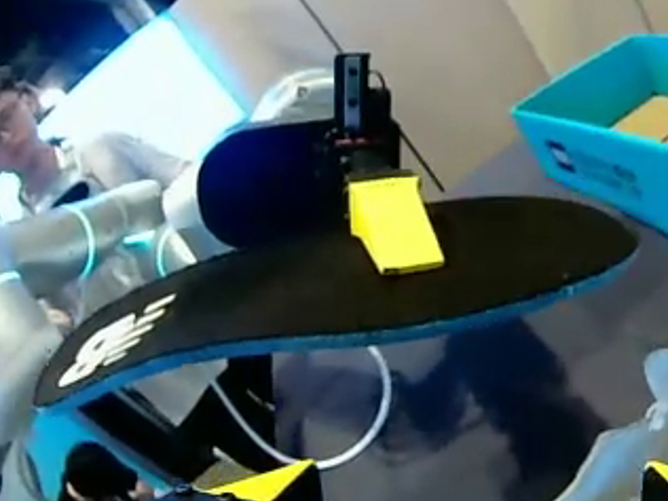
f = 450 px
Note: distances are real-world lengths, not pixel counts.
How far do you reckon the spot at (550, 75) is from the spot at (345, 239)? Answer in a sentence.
The distance is about 1.85m.
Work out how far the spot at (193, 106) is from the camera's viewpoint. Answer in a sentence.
The spot at (193, 106) sits about 1.75m away.
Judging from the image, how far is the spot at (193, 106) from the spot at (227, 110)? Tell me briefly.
Roughly 0.15m.
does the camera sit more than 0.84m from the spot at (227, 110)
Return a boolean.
true
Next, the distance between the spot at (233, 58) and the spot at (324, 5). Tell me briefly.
About 0.45m.
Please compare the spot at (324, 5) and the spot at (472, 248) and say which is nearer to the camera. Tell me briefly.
the spot at (472, 248)
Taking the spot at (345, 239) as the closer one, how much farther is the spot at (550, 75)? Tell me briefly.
Roughly 1.46m.
